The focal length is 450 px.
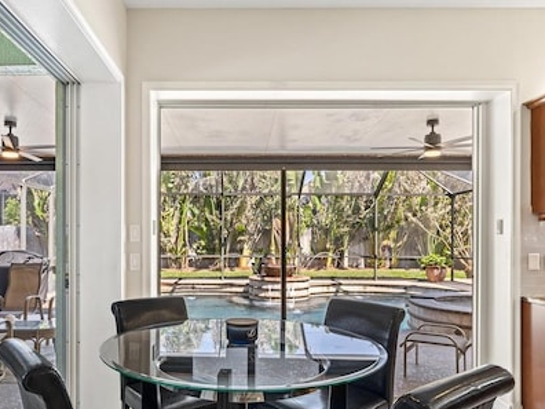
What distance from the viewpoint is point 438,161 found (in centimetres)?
500

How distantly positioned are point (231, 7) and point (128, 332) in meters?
2.31

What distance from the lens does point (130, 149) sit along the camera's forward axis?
3110 mm

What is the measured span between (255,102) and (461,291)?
114 inches

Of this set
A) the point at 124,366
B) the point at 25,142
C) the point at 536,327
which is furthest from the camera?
the point at 25,142

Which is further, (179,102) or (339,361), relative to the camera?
(179,102)

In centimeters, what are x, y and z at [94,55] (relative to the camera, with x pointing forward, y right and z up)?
(254, -101, 84)

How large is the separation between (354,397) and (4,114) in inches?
180

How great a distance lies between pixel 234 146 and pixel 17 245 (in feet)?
10.2

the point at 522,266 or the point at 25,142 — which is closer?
the point at 522,266

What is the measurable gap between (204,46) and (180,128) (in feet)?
3.76

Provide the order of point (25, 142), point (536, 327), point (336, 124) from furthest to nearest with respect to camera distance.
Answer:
point (25, 142), point (336, 124), point (536, 327)

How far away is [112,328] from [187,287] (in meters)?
1.40

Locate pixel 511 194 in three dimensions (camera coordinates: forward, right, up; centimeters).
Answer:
(335, 164, 6)

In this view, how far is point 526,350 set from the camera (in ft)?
10.7

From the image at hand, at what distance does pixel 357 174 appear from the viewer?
488 centimetres

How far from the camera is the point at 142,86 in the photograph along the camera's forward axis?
315cm

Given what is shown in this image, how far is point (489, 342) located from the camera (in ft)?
11.6

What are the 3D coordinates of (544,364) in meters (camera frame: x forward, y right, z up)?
(3.08, 1.76, -1.05)

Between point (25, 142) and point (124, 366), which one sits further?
point (25, 142)

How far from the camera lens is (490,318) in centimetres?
353

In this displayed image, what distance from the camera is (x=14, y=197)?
5484mm

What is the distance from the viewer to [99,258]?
9.54 ft
